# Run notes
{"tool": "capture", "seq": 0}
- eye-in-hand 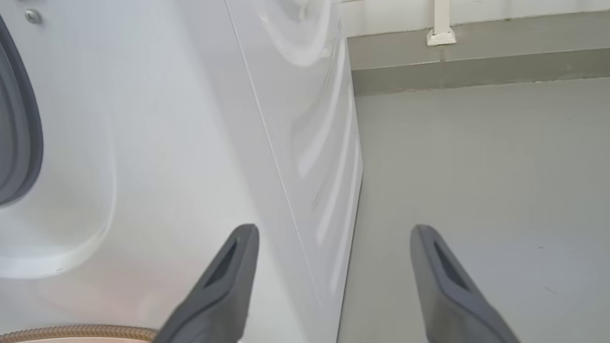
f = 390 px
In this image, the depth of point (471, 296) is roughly 73 millimeters.
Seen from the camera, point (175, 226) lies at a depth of 269 millimeters.
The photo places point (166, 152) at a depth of 226 millimeters.
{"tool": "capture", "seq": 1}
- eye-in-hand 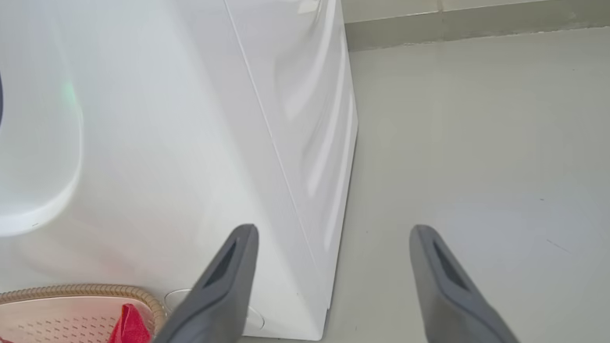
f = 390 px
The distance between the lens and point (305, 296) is 339 millimeters.
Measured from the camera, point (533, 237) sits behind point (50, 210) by 125 millimeters.
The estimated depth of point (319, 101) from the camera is 409 millimeters.
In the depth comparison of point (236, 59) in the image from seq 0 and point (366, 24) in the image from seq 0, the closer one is point (236, 59) in the image from seq 0.
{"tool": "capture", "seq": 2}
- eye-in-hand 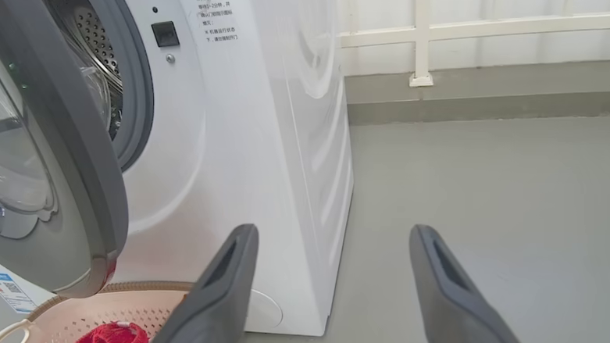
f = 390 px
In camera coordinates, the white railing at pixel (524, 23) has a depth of 941 millimeters.
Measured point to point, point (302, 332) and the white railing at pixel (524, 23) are 924 millimeters apart.
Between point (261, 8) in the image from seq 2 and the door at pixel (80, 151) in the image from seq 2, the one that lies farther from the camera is point (261, 8) in the image from seq 2.
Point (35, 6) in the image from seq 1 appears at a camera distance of 197 millimeters.
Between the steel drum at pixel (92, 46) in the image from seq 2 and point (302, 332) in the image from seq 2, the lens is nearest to the steel drum at pixel (92, 46) in the image from seq 2.
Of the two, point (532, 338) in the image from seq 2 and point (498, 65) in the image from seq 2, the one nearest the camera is point (532, 338) in the image from seq 2.
